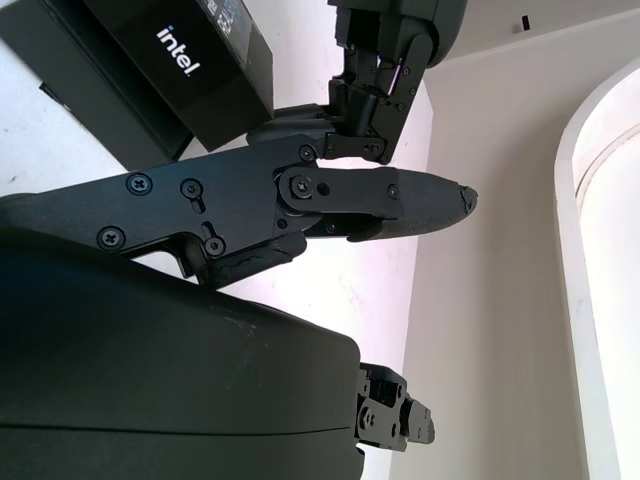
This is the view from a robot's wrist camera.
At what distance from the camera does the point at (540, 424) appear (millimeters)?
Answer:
607mm
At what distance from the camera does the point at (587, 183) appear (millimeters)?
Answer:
821mm
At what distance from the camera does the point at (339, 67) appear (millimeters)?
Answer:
491mm
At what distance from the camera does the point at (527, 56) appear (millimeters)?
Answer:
1148mm
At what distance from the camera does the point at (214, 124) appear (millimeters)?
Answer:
208mm
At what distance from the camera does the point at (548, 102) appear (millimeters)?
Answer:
1015mm
